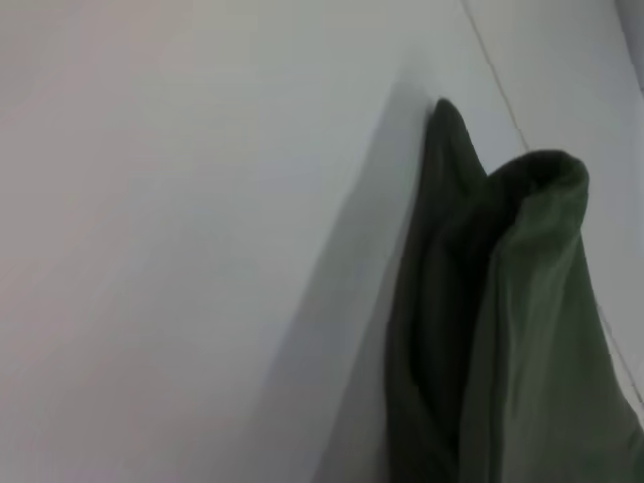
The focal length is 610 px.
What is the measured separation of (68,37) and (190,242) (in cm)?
5.4

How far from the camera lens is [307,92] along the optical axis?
0.211 m

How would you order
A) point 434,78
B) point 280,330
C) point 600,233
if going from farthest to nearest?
point 600,233 > point 434,78 > point 280,330

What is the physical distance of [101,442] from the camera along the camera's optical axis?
0.128 m

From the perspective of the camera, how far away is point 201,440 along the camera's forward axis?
150 mm

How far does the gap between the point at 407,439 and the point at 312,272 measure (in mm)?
74

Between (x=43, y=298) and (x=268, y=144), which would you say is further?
(x=268, y=144)

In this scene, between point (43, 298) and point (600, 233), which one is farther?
point (600, 233)

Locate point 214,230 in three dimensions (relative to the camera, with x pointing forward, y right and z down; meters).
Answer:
(0.165, -0.027, -0.004)

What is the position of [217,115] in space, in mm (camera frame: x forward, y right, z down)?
(173, -27, -37)

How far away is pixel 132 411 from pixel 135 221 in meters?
0.043

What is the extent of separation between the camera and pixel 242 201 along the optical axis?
0.176 metres

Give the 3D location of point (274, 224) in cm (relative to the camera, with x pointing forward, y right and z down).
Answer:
(18.6, -1.2, -0.6)

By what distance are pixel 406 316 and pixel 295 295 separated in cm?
6.7

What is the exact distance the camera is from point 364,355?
0.214 metres

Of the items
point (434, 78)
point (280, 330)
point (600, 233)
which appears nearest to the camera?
point (280, 330)

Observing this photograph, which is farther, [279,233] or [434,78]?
[434,78]

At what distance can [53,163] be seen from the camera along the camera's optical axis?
129 millimetres

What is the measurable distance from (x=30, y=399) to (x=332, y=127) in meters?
0.140

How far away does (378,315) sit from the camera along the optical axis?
0.742 feet

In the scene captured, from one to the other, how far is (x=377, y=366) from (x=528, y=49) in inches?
12.77

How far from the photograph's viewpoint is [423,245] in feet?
0.857

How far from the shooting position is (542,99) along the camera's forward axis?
0.461 meters
